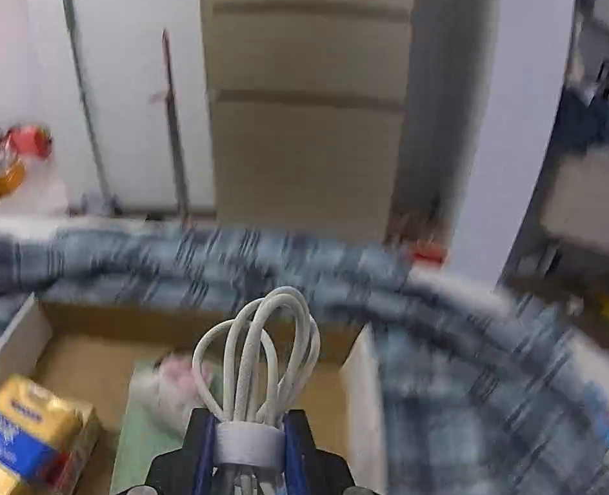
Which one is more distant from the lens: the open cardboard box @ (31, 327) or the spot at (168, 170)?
The spot at (168, 170)
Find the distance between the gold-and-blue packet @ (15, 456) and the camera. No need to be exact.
141 mm
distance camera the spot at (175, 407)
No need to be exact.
196 mm
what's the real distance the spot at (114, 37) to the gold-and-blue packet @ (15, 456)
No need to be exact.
1657 mm
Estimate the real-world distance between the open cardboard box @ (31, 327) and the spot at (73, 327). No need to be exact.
34 mm
